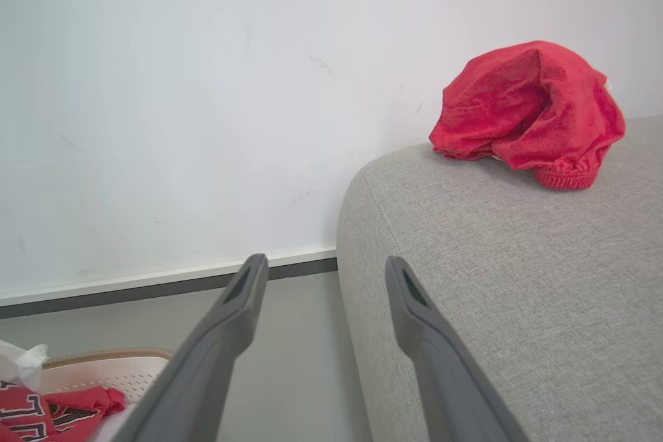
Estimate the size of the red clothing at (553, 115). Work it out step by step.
Real span ≈ 15.8 cm
Edges: (449, 85), (622, 136)
Span in the image = √((622 - 449)² + (136 - 85)²) = 180 px
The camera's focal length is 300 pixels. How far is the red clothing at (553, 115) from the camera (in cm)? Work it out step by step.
Distance = focal length · real span / span in the image = 300 · 15.8 / 180 = 26.3 cm
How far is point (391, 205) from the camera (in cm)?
31.2
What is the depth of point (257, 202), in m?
0.583
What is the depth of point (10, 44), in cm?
38.0
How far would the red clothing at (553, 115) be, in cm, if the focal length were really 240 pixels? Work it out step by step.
Distance = focal length · real span / span in the image = 240 · 15.8 / 180 = 21.1 cm
